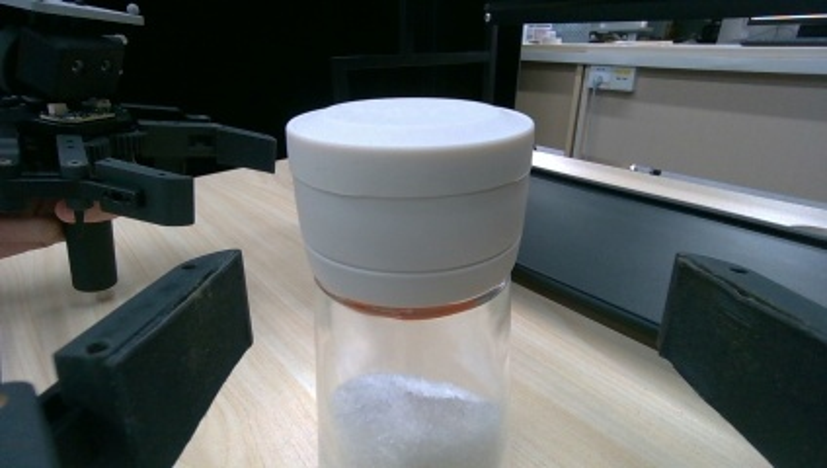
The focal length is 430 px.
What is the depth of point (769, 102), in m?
1.251
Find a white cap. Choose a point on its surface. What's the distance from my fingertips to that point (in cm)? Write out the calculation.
Where the fingertips would meet: pixel (446, 258), depth ~ 11.2 cm
White cap: pixel (412, 164), depth ~ 7.4 cm
Ahead = object depth - fingertip depth = 7.4 - 11.2 = -3.8 cm
Right of the fingertips ~ -0.9 cm
Down from the fingertips ~ -1.9 cm
Distance = sqrt(ahead**2 + right**2 + down**2) = sqrt((-3.8)**2 + (-0.9)**2 + (-1.9)**2) = 4.3 cm
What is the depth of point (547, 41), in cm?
177.7
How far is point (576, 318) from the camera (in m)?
0.256
